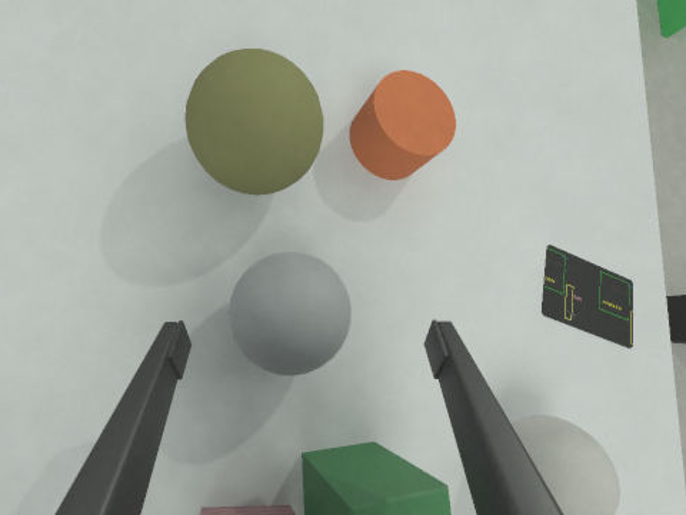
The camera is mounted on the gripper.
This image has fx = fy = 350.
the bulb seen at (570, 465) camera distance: 7.2 inches
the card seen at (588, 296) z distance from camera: 11.1 inches
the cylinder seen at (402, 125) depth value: 8.1 inches
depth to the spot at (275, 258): 6.0 inches
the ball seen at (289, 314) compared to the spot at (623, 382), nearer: the ball seen at (289, 314)
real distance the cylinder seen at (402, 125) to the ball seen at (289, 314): 5.1 inches
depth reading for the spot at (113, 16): 7.4 inches
